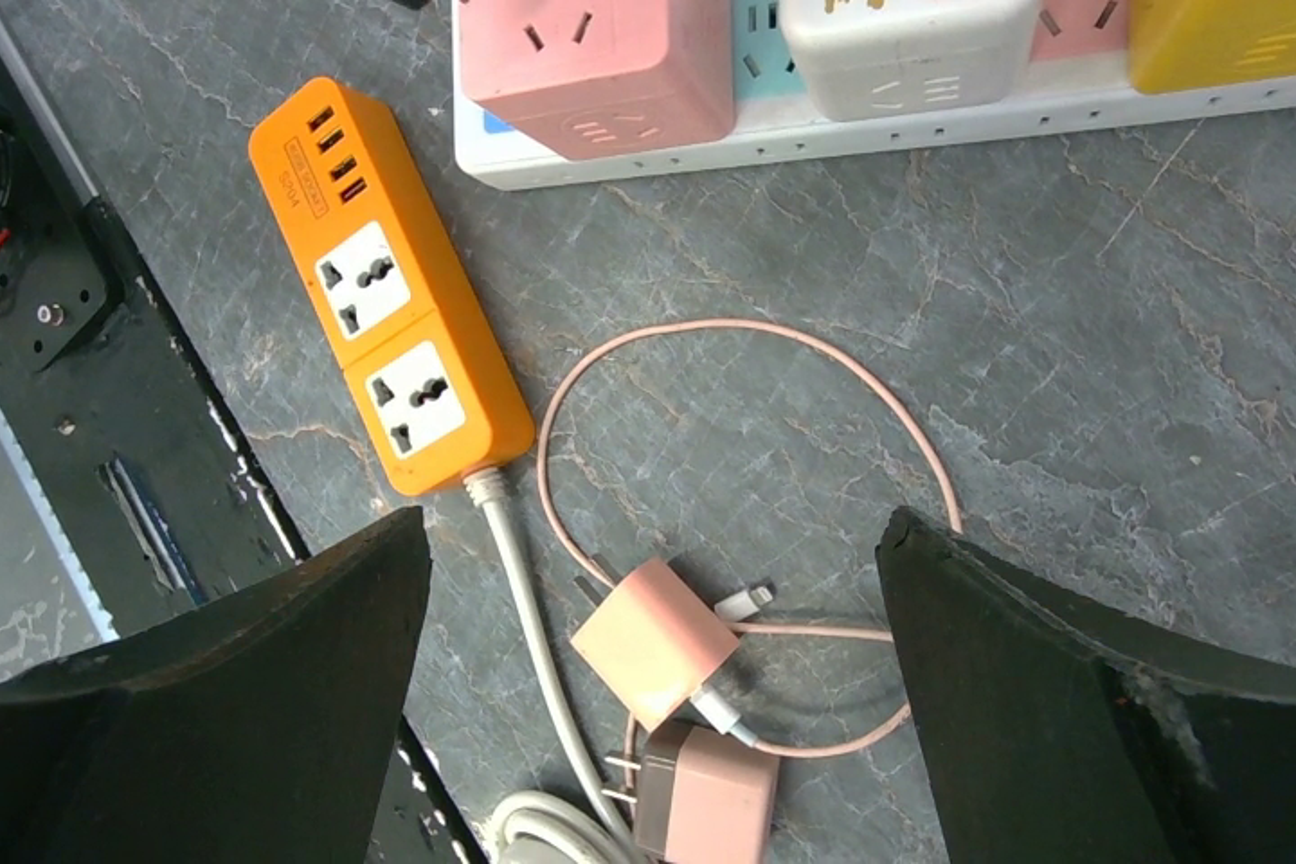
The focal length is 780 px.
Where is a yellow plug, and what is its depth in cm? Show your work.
Location: (371, 251)
Opposite edges: (298, 93), (471, 473)
Span in pixels = sqrt((471 - 298)^2 + (473 - 93)^2) = 418 px
True span ≈ 15.9 cm
Depth = focal length * true span / span in pixels = 780 * 15.9 / 418 = 29.7 cm
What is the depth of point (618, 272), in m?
0.29
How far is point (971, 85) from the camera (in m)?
0.20
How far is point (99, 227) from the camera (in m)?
0.37
